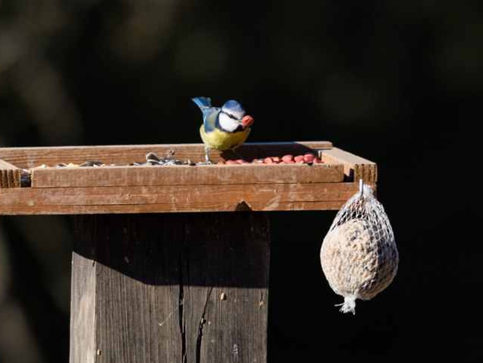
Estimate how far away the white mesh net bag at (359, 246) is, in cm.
786.0
